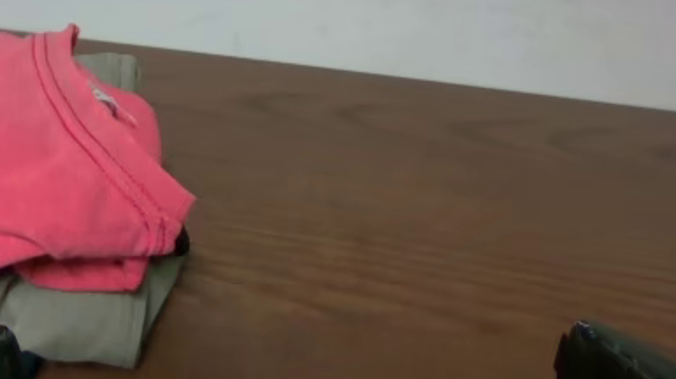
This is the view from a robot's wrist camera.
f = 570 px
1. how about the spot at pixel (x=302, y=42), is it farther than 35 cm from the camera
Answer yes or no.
yes
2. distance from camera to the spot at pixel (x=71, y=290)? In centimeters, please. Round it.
It's about 25 cm away.
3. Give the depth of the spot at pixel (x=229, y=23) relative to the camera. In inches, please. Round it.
Approximately 23 in.
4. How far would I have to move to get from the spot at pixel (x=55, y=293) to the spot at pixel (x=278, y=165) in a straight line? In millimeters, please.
That's roughly 221 mm.
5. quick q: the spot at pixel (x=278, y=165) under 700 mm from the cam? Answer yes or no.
yes
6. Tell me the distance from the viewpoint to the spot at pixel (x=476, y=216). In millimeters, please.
The spot at pixel (x=476, y=216) sits about 432 mm away.
